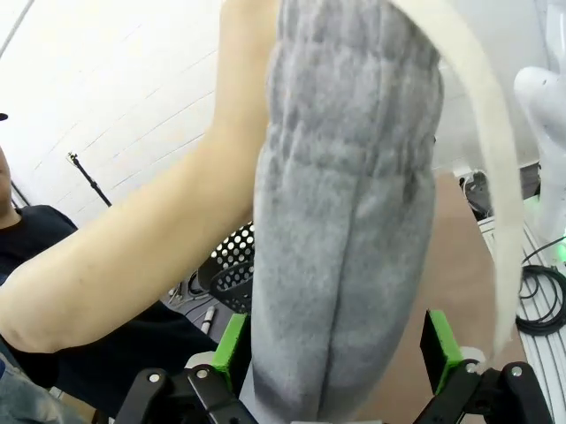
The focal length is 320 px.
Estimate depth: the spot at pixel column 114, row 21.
around 146.7 centimeters
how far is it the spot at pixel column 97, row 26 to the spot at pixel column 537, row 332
around 238.3 centimeters
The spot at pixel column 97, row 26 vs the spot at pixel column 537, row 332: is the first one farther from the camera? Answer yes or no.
yes
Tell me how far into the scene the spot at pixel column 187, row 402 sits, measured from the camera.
around 8.9 centimeters
